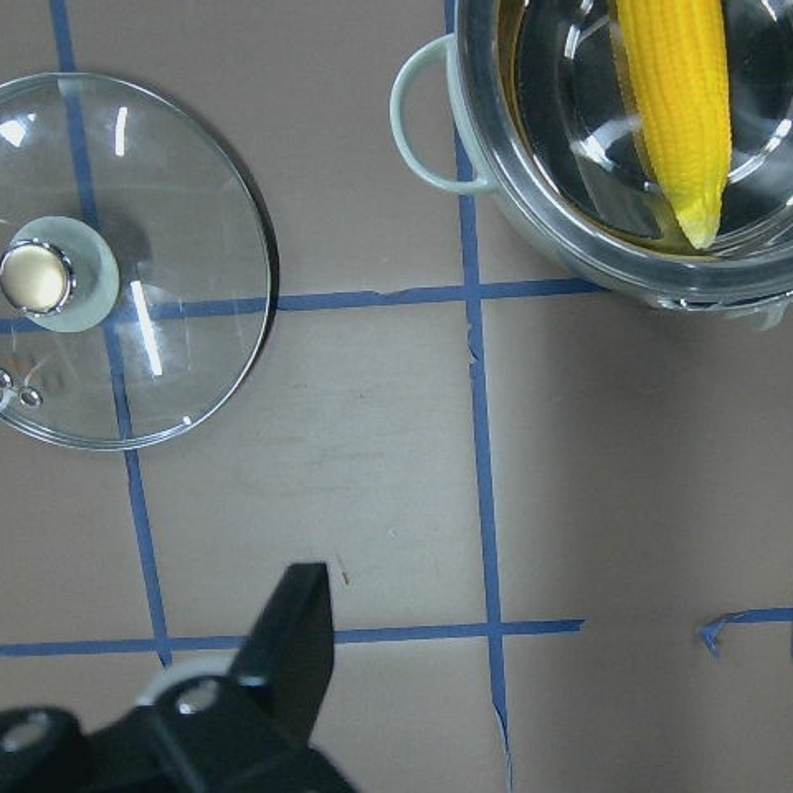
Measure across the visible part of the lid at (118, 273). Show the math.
True size ≈ 23.7 cm
Edge pixels: (118, 80), (118, 448)
Size in pixels = 448 - 80 = 368 px
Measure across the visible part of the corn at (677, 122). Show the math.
True size ≈ 4.3 cm
Edge pixels: (643, 126), (729, 118)
Size in pixels = √((729 - 643)² + (126 - 118)²) = 86 px
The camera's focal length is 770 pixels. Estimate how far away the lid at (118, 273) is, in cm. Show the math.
Depth = focal length × true size / size in pixels = 770 × 23.7 / 368 = 49.6 cm
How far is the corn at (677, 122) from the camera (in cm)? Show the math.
Depth = focal length × true size / size in pixels = 770 × 4.3 / 86 = 38.5 cm
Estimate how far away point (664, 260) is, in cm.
36.5
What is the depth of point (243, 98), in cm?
47.8
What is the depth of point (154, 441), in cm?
51.7
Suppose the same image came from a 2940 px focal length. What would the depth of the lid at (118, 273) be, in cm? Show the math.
Depth = focal length × true size / size in pixels = 2940 × 23.7 / 368 = 189.3 cm
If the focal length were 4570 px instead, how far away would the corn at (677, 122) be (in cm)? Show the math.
Depth = focal length × true size / size in pixels = 4570 × 4.3 / 86 = 228.5 cm
